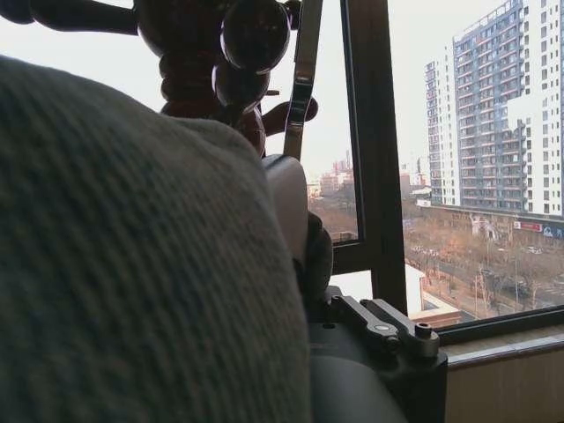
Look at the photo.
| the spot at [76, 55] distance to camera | 1.1 m |
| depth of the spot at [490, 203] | 1.3 m |
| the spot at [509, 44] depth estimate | 1.3 m |
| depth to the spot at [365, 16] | 1.2 m |
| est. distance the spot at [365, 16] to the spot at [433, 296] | 1.1 m |
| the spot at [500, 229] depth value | 1.4 m |
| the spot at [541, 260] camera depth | 1.4 m |
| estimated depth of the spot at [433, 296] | 1.3 m |
